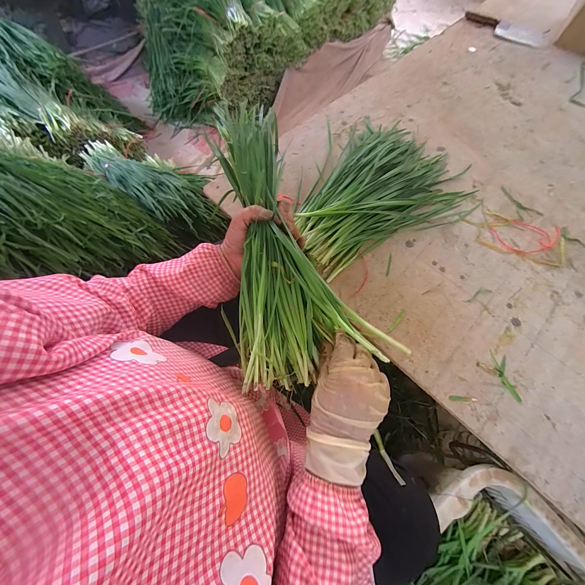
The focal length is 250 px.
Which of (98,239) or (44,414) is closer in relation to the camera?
(44,414)

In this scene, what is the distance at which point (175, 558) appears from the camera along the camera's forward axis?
0.161m

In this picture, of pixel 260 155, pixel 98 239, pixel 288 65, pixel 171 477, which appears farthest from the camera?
pixel 288 65

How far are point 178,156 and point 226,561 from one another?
4.232 feet

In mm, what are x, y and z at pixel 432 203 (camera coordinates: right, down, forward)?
(316, -201, 570)

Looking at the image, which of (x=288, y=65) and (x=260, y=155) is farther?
(x=288, y=65)

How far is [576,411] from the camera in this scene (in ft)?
1.336

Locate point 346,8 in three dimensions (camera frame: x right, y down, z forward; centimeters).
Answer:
(23.4, -122.4, 108.5)

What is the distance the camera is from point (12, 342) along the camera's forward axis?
0.494 feet

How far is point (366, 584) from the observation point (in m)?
0.275

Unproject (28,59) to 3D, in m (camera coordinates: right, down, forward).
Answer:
(-0.900, -0.794, 0.858)

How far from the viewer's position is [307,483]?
0.804ft

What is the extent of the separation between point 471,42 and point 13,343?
1.332 metres

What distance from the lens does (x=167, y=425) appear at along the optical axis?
0.184m

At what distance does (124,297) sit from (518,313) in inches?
25.83

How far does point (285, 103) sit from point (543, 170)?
1.083m

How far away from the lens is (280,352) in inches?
12.19

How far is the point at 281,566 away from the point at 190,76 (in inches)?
58.76

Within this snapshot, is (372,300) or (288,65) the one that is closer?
(372,300)

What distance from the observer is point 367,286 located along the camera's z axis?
0.492 meters

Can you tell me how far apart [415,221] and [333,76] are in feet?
3.867

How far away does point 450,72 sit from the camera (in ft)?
2.531

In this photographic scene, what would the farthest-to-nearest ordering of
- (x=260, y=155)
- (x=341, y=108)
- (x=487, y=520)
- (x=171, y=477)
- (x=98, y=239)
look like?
1. (x=341, y=108)
2. (x=98, y=239)
3. (x=487, y=520)
4. (x=260, y=155)
5. (x=171, y=477)
